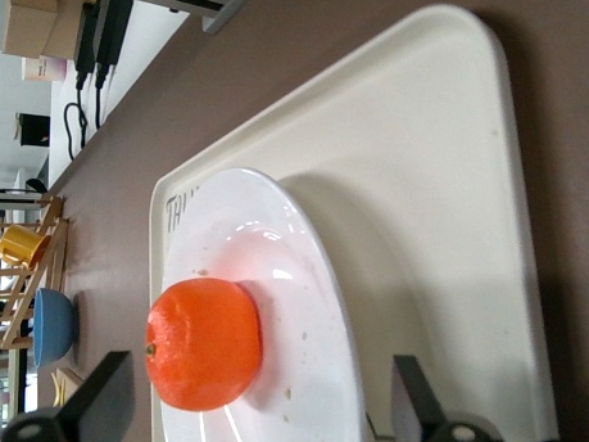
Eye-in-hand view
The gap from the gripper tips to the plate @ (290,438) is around 13.0 centimeters.
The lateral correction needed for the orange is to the left.
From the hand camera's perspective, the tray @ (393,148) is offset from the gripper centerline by 7.1 centimeters up.
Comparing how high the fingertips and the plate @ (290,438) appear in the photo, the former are higher.
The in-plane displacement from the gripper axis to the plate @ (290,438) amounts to 0.7 centimeters right and 8.7 centimeters down.
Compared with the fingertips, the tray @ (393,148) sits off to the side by 5.2 centimeters right.
